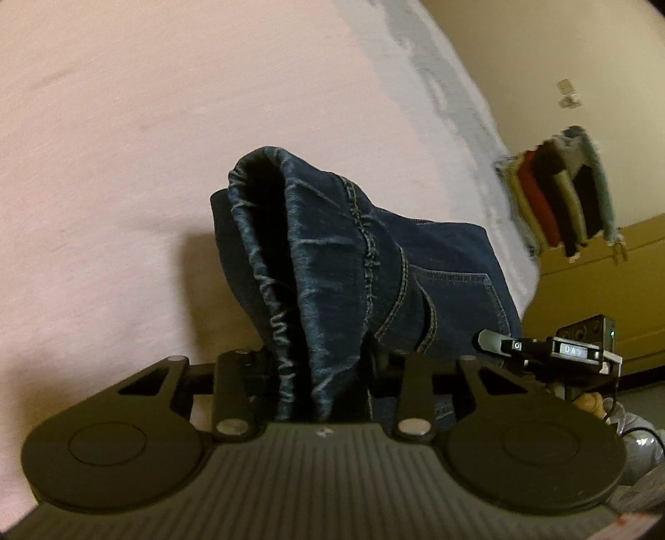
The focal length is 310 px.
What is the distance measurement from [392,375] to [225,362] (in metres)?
0.06

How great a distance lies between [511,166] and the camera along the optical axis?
751 millimetres

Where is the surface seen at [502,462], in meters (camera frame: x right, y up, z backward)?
(0.034, -0.038, -0.046)

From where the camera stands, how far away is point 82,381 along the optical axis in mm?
132

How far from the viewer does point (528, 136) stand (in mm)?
1509

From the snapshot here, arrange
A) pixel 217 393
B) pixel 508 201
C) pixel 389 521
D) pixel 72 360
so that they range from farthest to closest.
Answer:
1. pixel 508 201
2. pixel 72 360
3. pixel 217 393
4. pixel 389 521

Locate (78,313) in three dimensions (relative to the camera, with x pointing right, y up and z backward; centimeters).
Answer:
(-15.4, -2.4, -14.0)

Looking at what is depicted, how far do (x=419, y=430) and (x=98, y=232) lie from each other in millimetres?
208

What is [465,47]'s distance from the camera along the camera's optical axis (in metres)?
1.51

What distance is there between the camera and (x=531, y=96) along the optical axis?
1.39 metres

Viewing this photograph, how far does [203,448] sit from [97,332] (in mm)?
148

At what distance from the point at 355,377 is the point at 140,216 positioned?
0.579ft

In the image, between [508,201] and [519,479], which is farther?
[508,201]

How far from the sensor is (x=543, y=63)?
123.5 centimetres

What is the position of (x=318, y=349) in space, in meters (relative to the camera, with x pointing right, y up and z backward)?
(-0.004, -0.026, -0.103)

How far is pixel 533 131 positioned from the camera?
147.4cm

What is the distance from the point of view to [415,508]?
0.04 m

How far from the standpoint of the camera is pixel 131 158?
7.20 inches

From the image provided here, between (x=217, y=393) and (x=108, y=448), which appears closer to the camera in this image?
(x=108, y=448)

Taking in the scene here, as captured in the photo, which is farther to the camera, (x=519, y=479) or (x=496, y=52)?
(x=496, y=52)

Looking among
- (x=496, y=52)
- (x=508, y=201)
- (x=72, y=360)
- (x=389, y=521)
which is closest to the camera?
(x=389, y=521)

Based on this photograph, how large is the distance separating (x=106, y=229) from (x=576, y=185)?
937 millimetres

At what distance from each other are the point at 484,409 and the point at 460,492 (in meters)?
0.03
